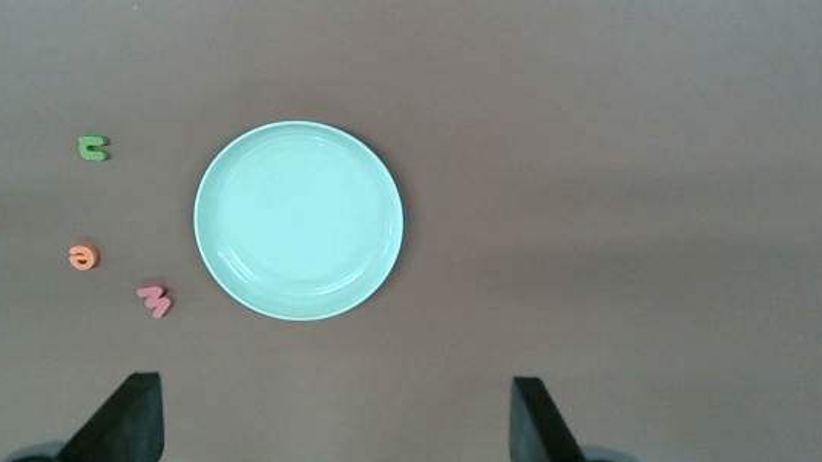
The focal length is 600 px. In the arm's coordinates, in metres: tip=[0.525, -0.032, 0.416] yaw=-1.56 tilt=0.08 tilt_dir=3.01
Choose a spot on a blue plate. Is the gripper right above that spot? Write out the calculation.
Blue plate: pixel (296, 211)
Spot straight below the gripper: (369, 156)
Gap right in the image: about -0.073 m
Gap up in the image: about -0.057 m
Image right, in the arm's axes = (cos(yaw), sin(yaw)) = (cos(-1.56), sin(-1.56)) = (0.011, -1.000)
Image up, in the arm's axes = (-sin(yaw), cos(yaw)) = (1.000, 0.011)
Move = gap right * image right + gap up * image up = -0.073 * (0.011, -1.000) + (-0.057) * (1.000, 0.011) = (-0.058, 0.072) m
New position = tip + move = (0.525, -0.032) + (-0.058, 0.072) = (0.467, 0.040) m
Distance to move = sqrt((-0.058)^2 + 0.072^2) = 0.092 m
Lined up (within 0.02 m)? 0.092 >= 0.02, so no
